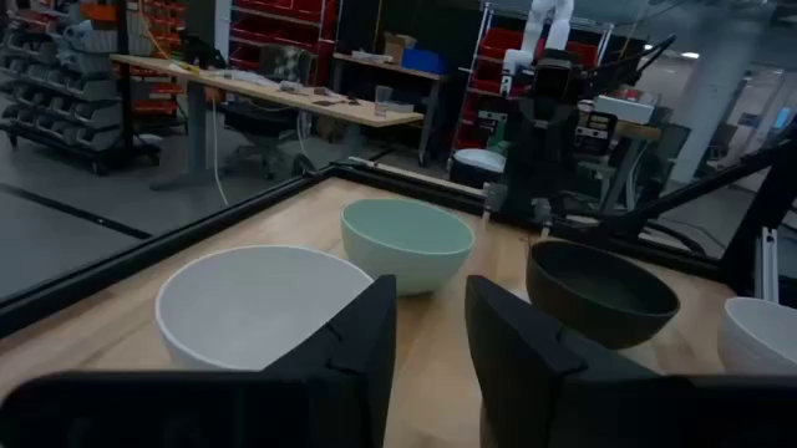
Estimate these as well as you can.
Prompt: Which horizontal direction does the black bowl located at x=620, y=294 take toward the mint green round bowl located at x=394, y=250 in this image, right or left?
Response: left

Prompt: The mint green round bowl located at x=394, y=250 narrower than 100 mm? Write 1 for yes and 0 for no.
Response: 0

